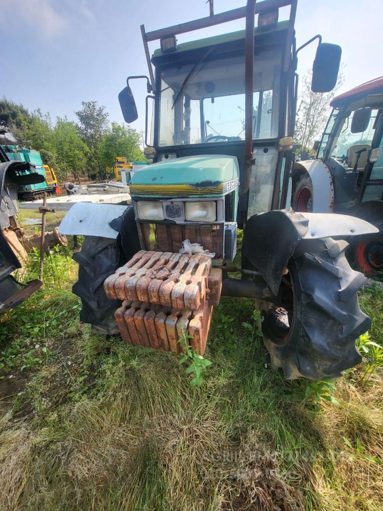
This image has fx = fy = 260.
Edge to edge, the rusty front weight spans 2.2ft.
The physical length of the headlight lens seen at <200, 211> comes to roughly 0.7ft.
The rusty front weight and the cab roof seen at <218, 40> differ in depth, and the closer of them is the rusty front weight.
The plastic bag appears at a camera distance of 6.2ft.
